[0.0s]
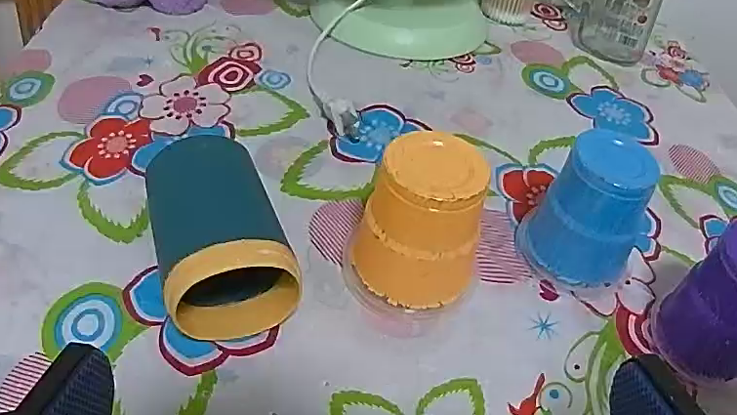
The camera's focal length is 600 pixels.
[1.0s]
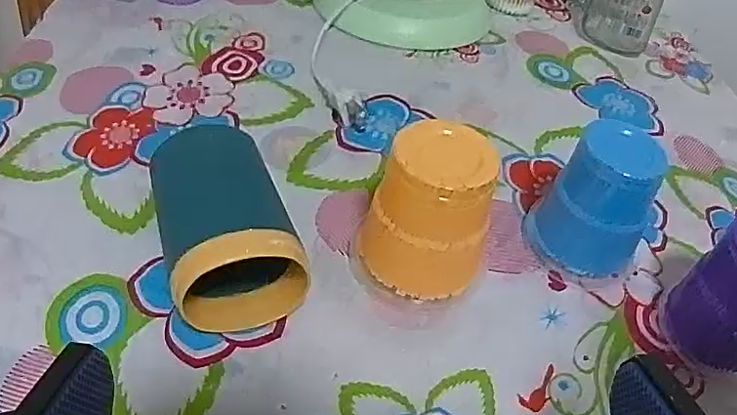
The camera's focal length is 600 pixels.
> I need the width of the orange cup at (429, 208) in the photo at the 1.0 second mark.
Approximately 0.060m.
